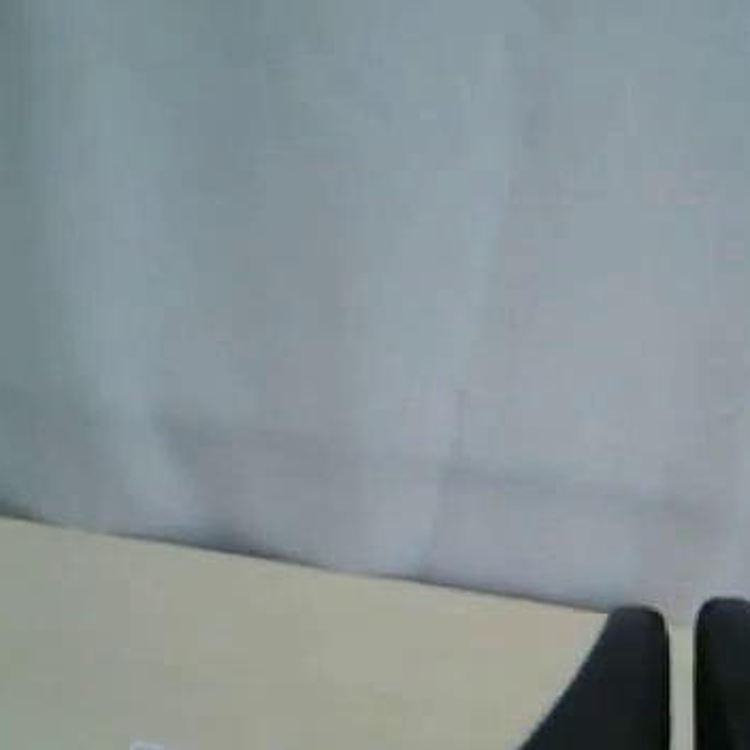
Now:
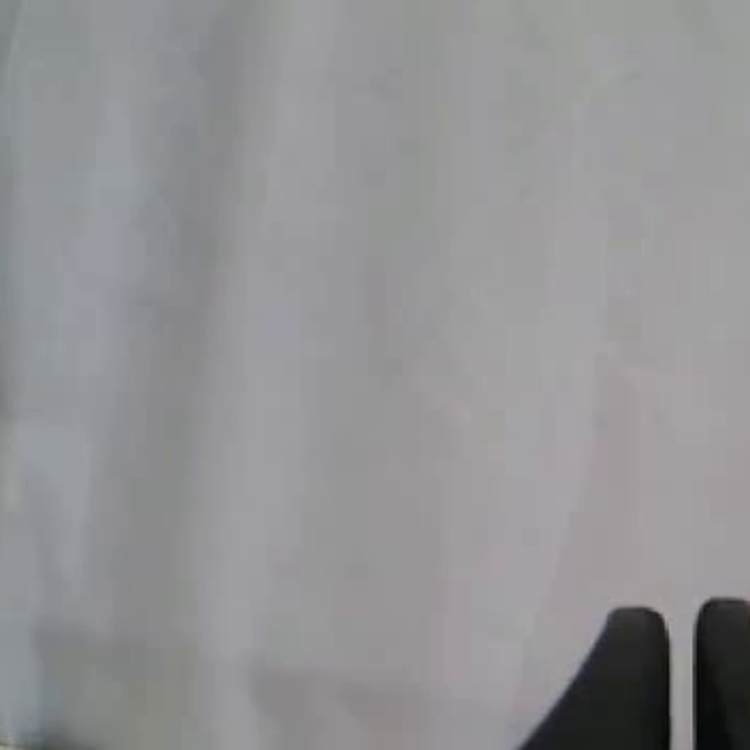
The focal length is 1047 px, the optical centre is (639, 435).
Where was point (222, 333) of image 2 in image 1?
[44, 27]
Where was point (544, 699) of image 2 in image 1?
[479, 447]
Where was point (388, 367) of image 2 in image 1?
[257, 70]
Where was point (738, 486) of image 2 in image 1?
[687, 216]
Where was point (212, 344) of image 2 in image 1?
[34, 41]
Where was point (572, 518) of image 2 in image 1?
[495, 255]
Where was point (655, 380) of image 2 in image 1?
[586, 86]
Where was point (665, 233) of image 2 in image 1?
out of view
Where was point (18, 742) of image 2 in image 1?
out of view
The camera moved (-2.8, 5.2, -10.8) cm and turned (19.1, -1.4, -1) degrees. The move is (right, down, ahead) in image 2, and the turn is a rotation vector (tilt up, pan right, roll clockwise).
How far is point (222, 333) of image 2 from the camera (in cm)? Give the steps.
Same point in image 1: (44, 27)
Lens distortion: small
Corrected for the turn = (44, 27) rotated by (-19.1, 1.4, 1) degrees = (120, 389)
Shift in x = 120 − 222 = -102 px
Pixels from centre = 120 − 639 = -519 px
Depth = (focal length × move right − pixels from centre × move ahead) ÷ shift = (1047 × (-2.8) − (-519) × (-10.8)) ÷ (-102) = (-2931.6 − 5605.2) ÷ (-102) = -8536.8 ÷ (-102) = 83.7 cm
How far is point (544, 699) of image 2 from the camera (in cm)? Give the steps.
Same point in image 1: (479, 447)
Lens distortion: small
Corrected for the turn = (479, 447) rotated by (-19.1, 1.4, 1) degrees = (493, 807)
Shift in y = 807 − 699 = 108 px
Pixels from centre = 807 − 435 = 372 px
Depth = (focal length × move down − pixels from centre × move ahead) ÷ shift = (1047 × 5.2 − 372 × (-10.8)) ÷ 108 = (5444.4 − (-4017.6)) ÷ 108 = 9462 ÷ 108 = 87.6 cm
